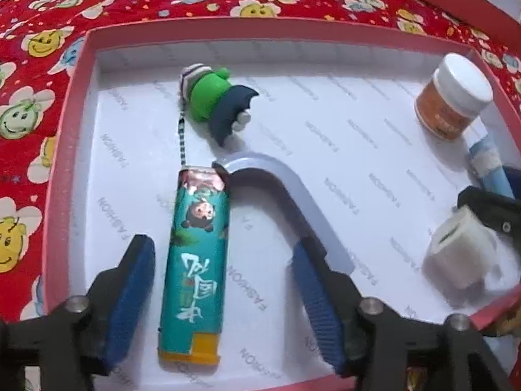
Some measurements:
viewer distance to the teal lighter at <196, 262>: 11.5 centimeters
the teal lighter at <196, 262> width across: 2.2 centimeters
